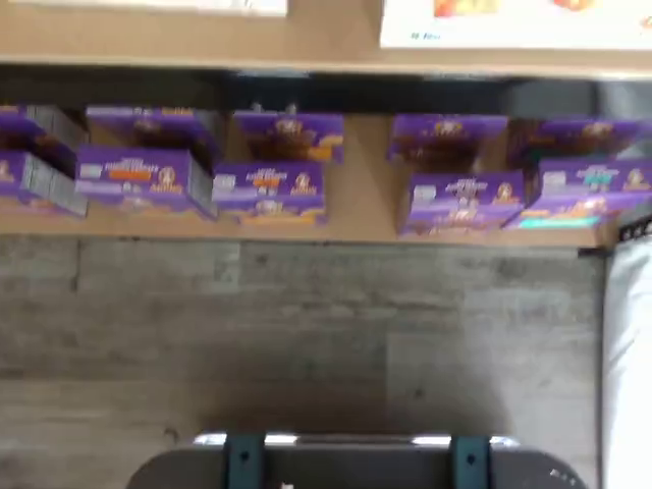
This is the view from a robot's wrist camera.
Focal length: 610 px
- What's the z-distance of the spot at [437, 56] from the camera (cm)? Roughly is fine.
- Its depth is about 30 centimeters.
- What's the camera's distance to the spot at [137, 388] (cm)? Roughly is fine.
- Its depth is about 100 centimeters.
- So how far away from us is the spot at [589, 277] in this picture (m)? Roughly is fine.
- I'd estimate 1.00 meters.
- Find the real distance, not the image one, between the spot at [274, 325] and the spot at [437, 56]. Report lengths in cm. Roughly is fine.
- About 75 centimeters, straight-line.
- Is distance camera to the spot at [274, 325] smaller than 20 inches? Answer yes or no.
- No
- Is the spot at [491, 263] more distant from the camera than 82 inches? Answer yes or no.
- No
